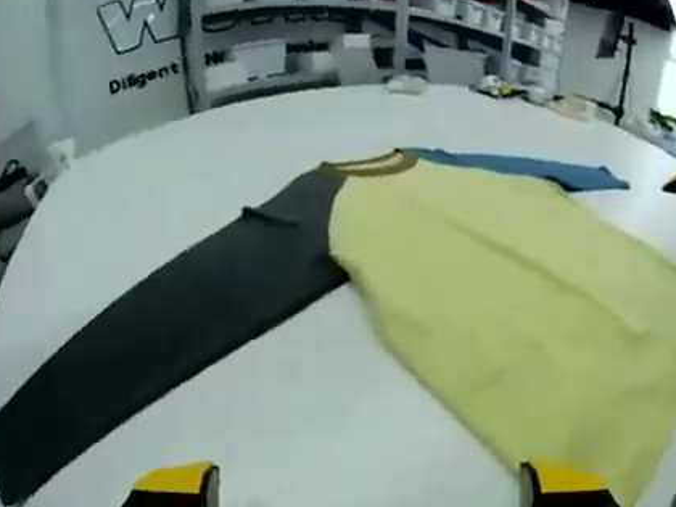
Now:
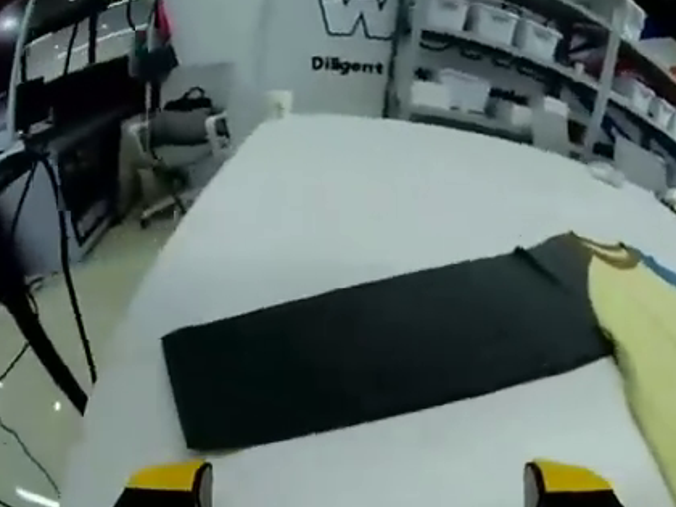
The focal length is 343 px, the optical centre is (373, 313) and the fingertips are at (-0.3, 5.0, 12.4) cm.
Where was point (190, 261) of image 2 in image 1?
out of view
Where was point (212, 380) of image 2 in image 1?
[13, 450]
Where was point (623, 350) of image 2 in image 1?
[356, 270]
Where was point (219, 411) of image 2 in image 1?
[19, 473]
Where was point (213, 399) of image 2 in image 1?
[15, 466]
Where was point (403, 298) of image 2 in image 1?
[127, 314]
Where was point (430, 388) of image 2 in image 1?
[148, 385]
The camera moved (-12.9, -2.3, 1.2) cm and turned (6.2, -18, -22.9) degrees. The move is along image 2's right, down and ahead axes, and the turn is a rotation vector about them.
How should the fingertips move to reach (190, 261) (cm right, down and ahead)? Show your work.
Same point in image 1: out of view, so can't triangulate
Depth ~ 26.0 cm
Right of the camera ~ -15.6 cm
Down from the camera ~ -4.4 cm
From the fingertips = (right, down, depth) - fingertips = (-15.6, -4.4, 26.0) - (-0.3, 5.0, 12.4) = (-15.3, -9.4, 13.6) cm
Between the fingers? no
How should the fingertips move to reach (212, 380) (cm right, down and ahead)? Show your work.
Same point in image 1: (13, 450)
Lens distortion: too large to triangulate
Depth ~ 17.7 cm
Right of the camera ~ -9.1 cm
Down from the camera ~ 3.8 cm
From the fingertips = (right, down, depth) - fingertips = (-9.1, 3.8, 17.7) - (-0.3, 5.0, 12.4) = (-8.8, -1.2, 5.3) cm
Between the fingers? no
